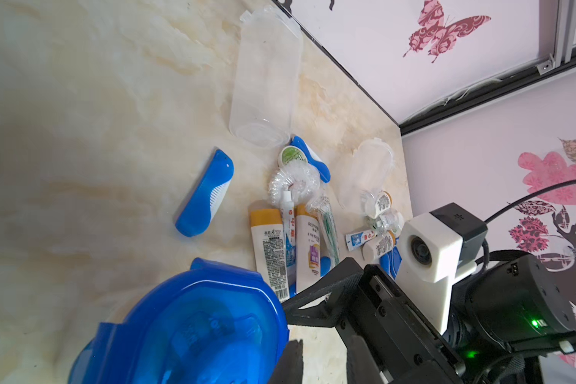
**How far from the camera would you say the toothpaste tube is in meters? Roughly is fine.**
0.49 meters

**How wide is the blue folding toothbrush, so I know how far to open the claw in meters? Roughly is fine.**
0.03 meters

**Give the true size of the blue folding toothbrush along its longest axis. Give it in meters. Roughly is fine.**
0.10 meters

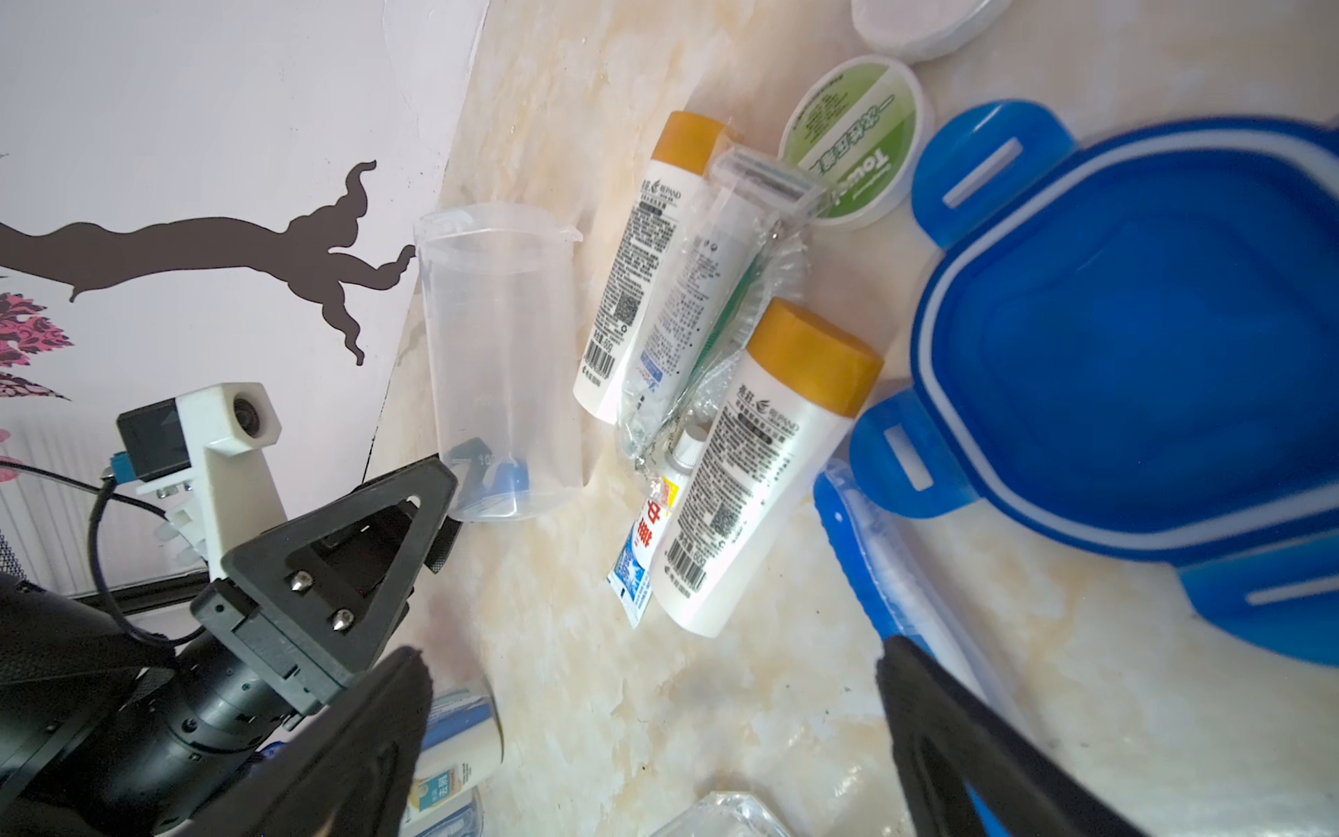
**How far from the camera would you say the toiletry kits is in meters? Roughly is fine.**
0.16 meters

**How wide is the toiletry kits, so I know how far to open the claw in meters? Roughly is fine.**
0.04 meters

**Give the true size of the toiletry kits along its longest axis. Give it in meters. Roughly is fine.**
0.12 meters

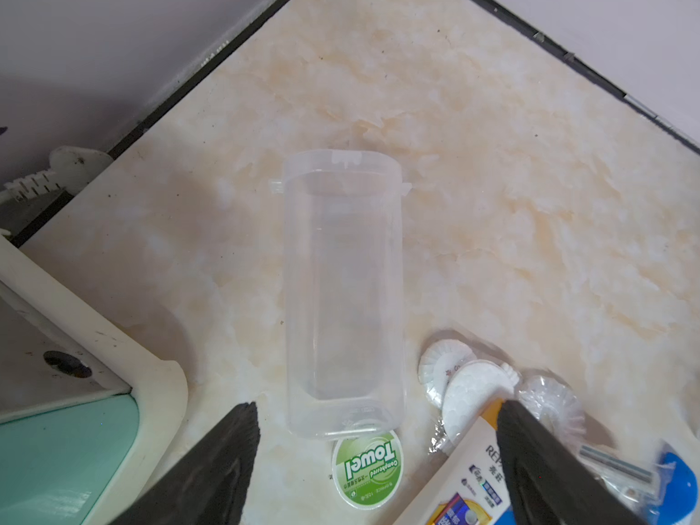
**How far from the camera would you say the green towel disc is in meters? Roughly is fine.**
0.19 meters

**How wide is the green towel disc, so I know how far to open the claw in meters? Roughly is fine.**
0.04 meters

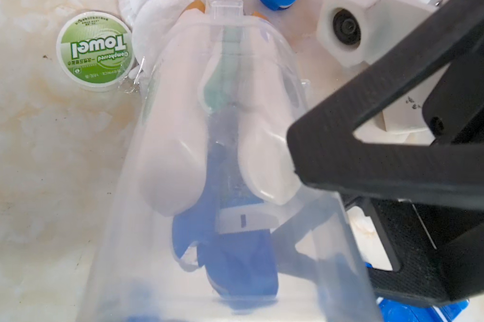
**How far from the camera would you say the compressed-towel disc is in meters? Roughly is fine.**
0.20 meters

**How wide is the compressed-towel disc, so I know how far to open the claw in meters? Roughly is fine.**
0.04 meters

